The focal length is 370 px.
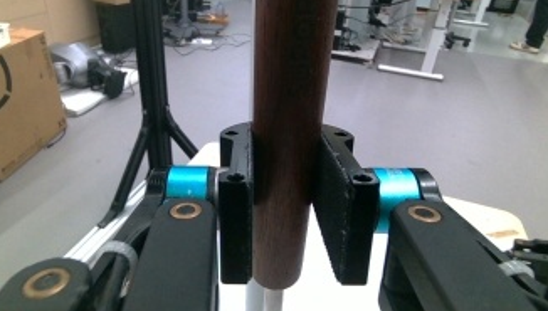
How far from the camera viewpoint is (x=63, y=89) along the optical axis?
2224mm

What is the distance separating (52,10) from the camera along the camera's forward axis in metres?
2.594

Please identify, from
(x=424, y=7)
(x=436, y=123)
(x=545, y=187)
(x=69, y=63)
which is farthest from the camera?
(x=424, y=7)

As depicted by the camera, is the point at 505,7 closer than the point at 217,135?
No

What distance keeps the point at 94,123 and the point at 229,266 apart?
2.197 m

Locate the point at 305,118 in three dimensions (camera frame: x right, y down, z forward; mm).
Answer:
(8, -9, 92)

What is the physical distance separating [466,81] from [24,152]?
3.218m

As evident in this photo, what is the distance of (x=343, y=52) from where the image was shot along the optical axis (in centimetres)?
333.4

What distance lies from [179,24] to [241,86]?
137.0cm

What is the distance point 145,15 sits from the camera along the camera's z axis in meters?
1.199

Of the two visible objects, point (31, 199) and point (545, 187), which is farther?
point (545, 187)

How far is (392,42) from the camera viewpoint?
3782 millimetres

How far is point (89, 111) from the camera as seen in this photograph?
212.3 centimetres

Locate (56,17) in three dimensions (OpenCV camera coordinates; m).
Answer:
(-1.676, -1.060, 2.638)

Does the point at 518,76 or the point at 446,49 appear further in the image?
the point at 446,49

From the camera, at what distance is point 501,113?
263.0 centimetres

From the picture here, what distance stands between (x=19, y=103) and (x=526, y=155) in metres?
2.664

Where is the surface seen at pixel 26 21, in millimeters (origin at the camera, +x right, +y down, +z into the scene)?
(-1758, -952, 2412)

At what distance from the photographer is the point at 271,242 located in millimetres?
110

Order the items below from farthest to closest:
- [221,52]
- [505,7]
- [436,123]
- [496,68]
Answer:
[505,7], [496,68], [221,52], [436,123]

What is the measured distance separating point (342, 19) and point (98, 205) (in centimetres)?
267.2

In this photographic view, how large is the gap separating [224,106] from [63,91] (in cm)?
103.3

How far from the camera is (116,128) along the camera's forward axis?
1.993m
